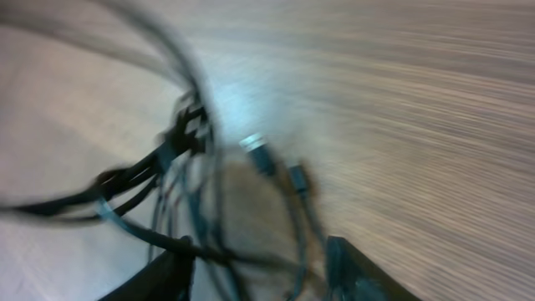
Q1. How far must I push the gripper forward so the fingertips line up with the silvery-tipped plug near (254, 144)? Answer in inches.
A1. 4.8

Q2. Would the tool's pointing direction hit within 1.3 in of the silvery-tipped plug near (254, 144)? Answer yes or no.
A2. Yes

